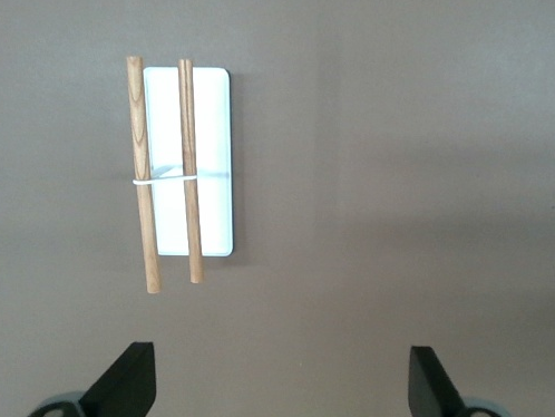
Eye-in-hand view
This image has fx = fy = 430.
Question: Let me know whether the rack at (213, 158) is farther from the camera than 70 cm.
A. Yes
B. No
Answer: B

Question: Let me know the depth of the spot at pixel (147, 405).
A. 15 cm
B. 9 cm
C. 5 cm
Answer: A

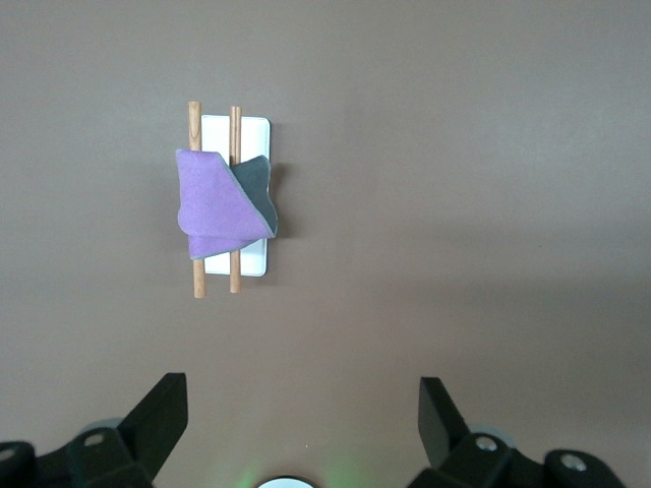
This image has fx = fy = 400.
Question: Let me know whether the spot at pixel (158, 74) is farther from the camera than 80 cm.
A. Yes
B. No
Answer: B

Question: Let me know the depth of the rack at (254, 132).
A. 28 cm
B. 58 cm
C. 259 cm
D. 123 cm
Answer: B

